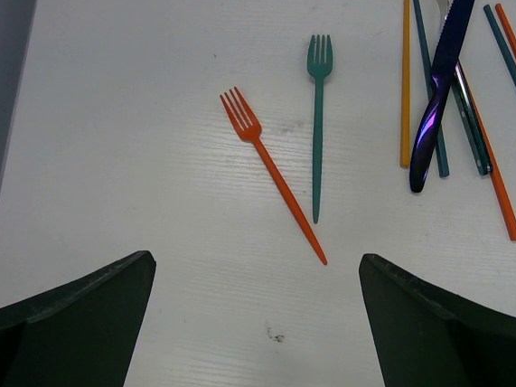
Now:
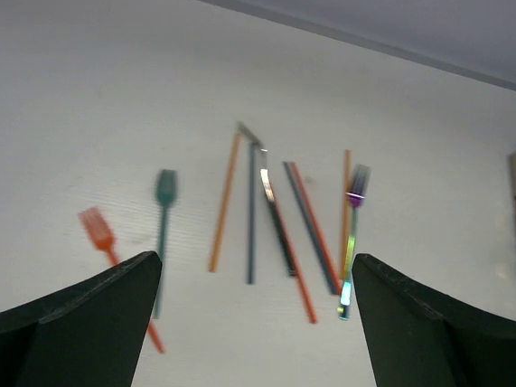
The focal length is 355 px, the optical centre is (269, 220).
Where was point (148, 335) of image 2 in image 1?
[307, 242]
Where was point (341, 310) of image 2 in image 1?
out of view
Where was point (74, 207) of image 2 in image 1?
[213, 91]
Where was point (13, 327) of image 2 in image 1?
on the gripper
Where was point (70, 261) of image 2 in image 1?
[213, 155]
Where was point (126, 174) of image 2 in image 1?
[268, 46]
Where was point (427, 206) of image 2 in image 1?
out of view
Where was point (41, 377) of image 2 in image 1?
on the gripper
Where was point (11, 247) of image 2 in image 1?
[152, 140]
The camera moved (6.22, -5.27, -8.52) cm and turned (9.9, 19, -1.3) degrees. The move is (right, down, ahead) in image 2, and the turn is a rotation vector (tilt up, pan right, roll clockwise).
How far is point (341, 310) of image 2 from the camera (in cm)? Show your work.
Same point in image 1: out of view, so can't triangulate
Depth by eye: about 45.2 cm
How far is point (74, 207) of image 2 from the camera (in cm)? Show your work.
Same point in image 1: (213, 91)
Lens distortion: small
Without the rotation = (213, 91) rotated by (-9.9, -19, 1.3) degrees = (89, 144)
Parallax in y = 144 - 207 = -63 px
Pixels from centre = 144 - 220 = -76 px
Depth = (focal length * move down - pixels from centre * move ahead) / parallax = (355 * (-5.27) - (-76) * (-8.52)) / (-63) = (-1870.85 - 647.52) / (-63) = -2518.37 / (-63) = 40.0 cm
